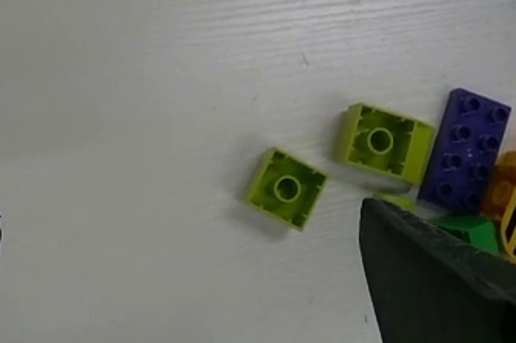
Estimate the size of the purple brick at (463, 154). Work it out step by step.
True size: about 6.2 cm
Edges: (446, 207), (483, 97)
Apparent size = sqrt((483 - 446)^2 + (207 - 97)^2) = 116 px
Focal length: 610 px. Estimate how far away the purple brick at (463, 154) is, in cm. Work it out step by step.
Distance = focal length * true size / apparent size = 610 * 6.2 / 116 = 32.6 cm
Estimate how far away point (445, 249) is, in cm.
10.5
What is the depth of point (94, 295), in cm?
31.1
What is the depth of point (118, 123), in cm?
31.7
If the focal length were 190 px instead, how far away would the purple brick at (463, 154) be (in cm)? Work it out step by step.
Distance = focal length * true size / apparent size = 190 * 6.2 / 116 = 10.2 cm
